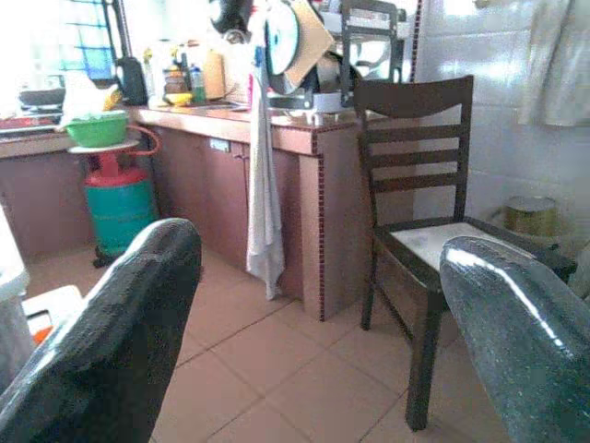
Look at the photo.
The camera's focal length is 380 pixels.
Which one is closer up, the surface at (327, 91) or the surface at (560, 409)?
The surface at (560, 409).
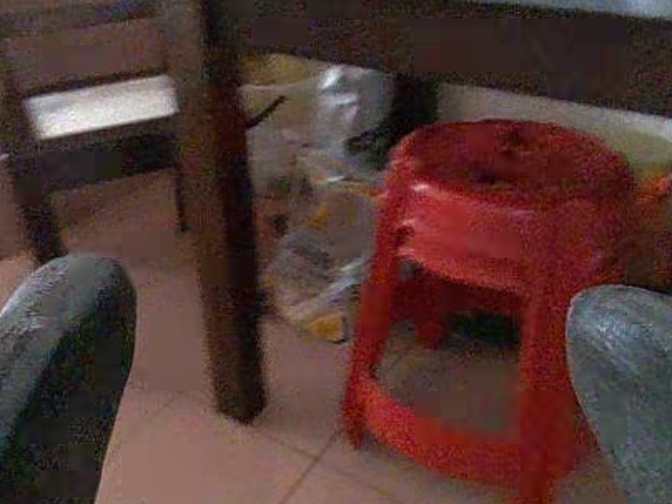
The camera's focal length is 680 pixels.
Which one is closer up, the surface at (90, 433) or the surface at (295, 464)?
The surface at (90, 433).
